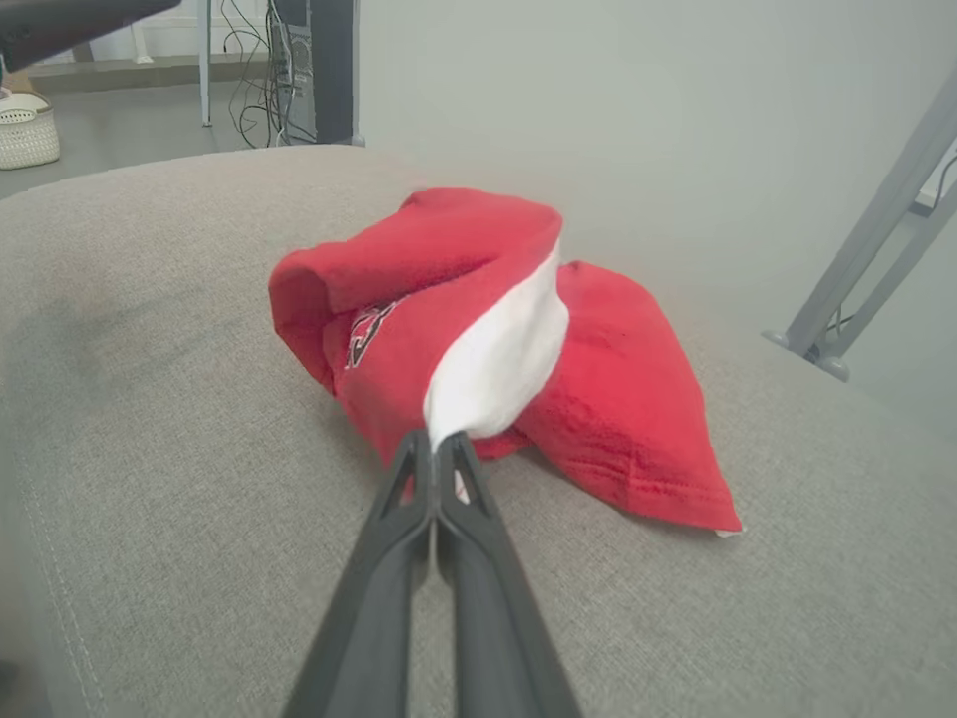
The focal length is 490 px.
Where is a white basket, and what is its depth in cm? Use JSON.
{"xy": [16, 121], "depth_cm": 134.3}
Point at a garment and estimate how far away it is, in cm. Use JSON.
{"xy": [389, 285], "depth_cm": 15.8}
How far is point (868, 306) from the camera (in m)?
0.561
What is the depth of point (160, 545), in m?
0.213
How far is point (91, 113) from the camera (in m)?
1.959
